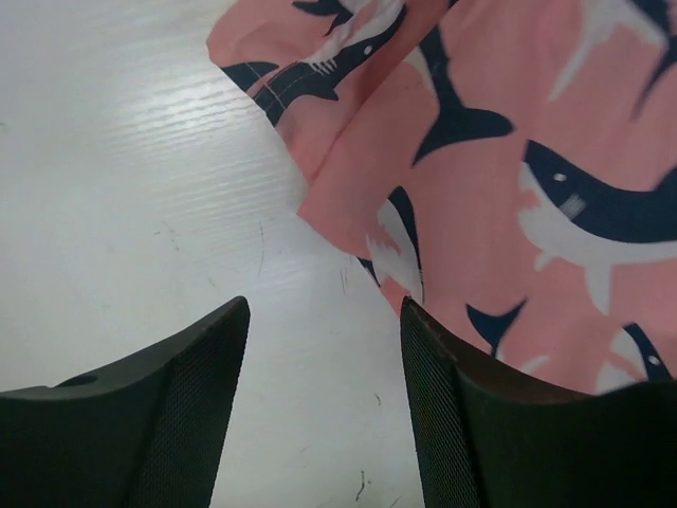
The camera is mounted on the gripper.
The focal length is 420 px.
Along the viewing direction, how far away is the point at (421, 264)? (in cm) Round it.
Close to 22 cm.
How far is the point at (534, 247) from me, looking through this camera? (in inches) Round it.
Close to 9 in.
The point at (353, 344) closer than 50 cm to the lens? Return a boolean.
True
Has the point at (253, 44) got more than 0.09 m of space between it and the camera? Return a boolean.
True
